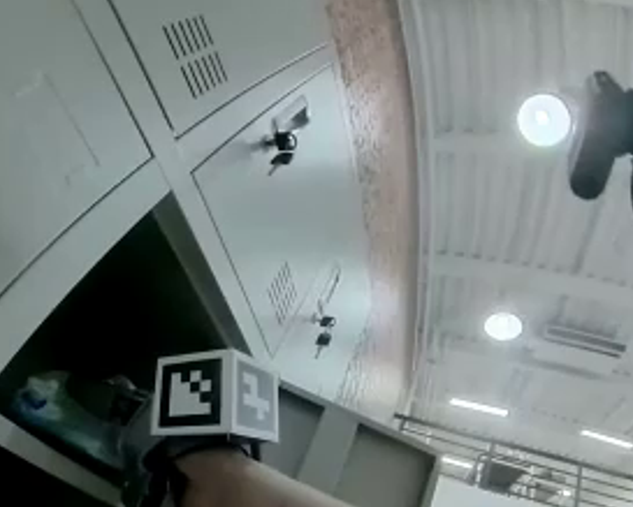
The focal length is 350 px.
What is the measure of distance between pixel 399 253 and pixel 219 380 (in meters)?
3.520

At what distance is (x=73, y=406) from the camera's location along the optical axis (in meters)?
0.283

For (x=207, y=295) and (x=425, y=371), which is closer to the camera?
(x=207, y=295)

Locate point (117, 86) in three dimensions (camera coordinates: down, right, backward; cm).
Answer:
(-13.0, -13.2, -23.4)

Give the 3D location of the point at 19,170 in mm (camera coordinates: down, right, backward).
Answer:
(-62, -162, -166)

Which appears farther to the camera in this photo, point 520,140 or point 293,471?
point 520,140

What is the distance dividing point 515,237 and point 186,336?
4752 millimetres

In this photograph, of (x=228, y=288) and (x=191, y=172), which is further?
(x=228, y=288)

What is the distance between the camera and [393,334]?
3804 mm

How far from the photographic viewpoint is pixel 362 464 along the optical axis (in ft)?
1.216

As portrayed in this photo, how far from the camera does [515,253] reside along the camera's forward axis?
4473mm

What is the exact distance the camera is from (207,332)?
0.393 meters

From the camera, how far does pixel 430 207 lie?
438.0 cm

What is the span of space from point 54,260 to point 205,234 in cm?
15.2

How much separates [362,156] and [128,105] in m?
2.093

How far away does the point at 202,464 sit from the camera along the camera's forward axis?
21.0 centimetres

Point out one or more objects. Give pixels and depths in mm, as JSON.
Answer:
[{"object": "bag", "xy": [59, 403], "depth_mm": 278}]

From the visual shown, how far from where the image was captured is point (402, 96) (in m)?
3.361
